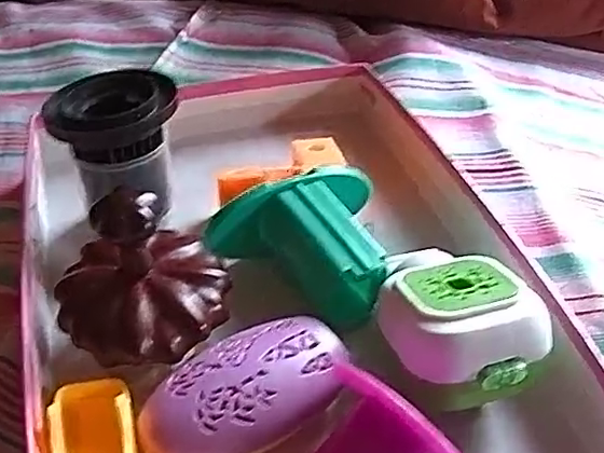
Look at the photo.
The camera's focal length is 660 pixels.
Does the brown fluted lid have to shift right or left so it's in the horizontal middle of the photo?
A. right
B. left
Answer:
A. right
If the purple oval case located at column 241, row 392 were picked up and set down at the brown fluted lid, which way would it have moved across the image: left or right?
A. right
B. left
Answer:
B. left
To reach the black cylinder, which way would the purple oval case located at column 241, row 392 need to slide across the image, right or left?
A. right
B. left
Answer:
B. left
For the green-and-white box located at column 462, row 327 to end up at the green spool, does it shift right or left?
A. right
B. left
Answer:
B. left
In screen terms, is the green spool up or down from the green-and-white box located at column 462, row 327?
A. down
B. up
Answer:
B. up
